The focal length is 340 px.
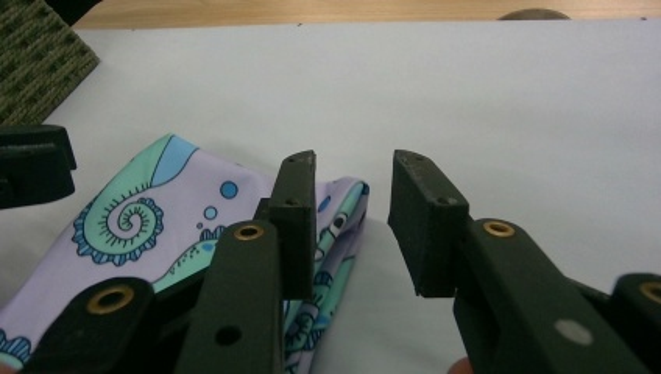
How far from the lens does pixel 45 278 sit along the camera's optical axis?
158 millimetres

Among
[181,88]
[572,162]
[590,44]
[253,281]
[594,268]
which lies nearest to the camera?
[253,281]

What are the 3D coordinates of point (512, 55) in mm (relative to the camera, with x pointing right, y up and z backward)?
(97, 70, -179)

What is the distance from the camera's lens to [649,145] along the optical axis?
13.3cm

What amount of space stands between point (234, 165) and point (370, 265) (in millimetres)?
80

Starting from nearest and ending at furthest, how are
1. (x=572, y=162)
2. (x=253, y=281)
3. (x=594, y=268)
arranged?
(x=253, y=281)
(x=594, y=268)
(x=572, y=162)

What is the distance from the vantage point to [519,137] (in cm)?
15.1

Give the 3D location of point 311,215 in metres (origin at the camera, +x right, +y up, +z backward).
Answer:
(-0.004, -0.007, -0.079)

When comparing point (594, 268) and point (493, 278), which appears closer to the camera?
point (493, 278)

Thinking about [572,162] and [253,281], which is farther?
[572,162]

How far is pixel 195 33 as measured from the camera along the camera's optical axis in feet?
0.975

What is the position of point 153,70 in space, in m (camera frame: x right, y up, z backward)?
(-0.147, 0.097, -0.281)

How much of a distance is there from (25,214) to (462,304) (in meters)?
0.276

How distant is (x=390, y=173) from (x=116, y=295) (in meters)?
0.123

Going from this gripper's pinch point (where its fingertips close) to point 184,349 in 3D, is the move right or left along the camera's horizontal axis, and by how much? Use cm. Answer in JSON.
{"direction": "left", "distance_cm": 2.9}

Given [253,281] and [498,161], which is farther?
[498,161]

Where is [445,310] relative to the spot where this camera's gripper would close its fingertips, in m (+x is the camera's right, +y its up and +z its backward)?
(0.032, -0.038, -0.008)

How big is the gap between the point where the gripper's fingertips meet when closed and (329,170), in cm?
6.1

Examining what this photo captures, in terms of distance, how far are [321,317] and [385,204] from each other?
55mm

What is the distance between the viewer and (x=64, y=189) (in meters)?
0.164

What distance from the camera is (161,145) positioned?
173mm

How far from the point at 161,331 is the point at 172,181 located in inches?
4.63

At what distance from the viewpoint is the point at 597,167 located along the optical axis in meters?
0.134

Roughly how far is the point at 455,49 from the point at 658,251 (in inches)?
5.29

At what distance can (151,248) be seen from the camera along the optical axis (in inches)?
6.15

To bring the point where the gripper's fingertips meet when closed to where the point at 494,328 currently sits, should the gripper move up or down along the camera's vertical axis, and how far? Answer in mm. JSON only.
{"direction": "down", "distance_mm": 20}

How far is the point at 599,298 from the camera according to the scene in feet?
0.207
